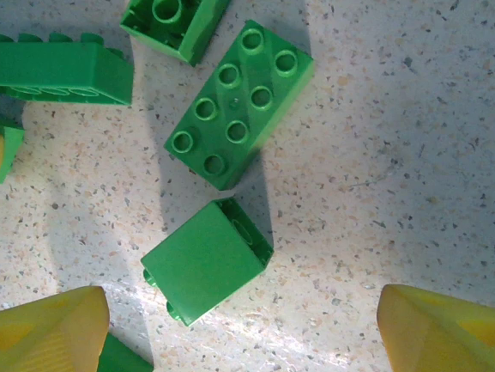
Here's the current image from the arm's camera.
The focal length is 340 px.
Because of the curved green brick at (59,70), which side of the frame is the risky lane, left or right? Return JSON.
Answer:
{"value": "left"}
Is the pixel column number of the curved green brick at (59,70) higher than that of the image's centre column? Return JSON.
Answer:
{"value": "no"}
